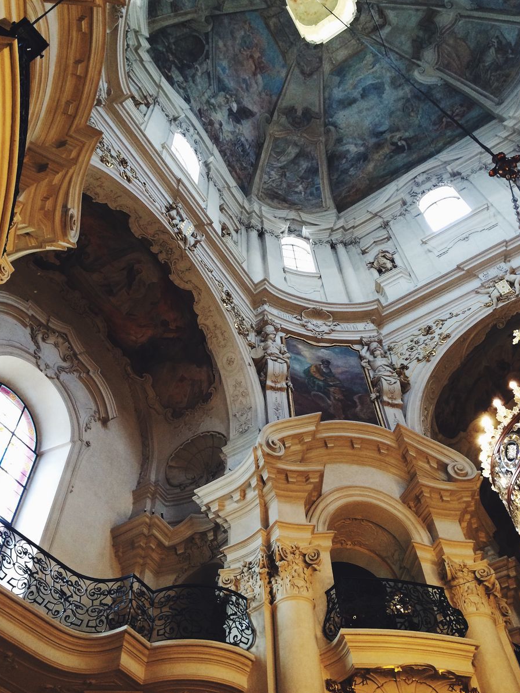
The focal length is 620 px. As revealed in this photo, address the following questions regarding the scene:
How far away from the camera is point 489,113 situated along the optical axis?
16480mm

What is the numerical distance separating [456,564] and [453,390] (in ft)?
13.8

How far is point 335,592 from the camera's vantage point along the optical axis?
744 centimetres

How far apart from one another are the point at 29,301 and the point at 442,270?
8.36 meters

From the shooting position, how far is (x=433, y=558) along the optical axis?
848 cm

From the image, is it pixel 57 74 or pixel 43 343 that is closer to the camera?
pixel 57 74

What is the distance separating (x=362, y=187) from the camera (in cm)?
1755

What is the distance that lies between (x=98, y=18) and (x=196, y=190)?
6.43 m

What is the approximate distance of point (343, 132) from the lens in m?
18.2

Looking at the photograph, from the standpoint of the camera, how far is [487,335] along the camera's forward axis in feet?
38.3

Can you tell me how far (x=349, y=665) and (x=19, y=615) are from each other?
137 inches

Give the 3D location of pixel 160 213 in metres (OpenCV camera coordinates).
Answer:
(-1.67, -2.24, 10.38)

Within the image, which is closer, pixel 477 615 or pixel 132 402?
pixel 477 615

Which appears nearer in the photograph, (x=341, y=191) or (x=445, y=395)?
(x=445, y=395)

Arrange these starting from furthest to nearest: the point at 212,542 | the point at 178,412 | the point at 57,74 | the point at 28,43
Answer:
the point at 178,412 → the point at 212,542 → the point at 57,74 → the point at 28,43

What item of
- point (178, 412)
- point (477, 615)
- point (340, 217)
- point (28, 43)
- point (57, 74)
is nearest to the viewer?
point (28, 43)

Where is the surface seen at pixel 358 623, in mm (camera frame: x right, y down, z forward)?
(1227, 3433, 7640)

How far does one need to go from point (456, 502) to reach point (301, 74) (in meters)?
14.1

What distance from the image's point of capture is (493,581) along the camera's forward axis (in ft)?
26.7

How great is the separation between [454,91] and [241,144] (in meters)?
6.21

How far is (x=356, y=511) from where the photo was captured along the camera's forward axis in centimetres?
904

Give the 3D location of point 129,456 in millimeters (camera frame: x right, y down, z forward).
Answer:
(-2263, 1908, 10671)

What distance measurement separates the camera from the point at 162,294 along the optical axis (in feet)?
35.3
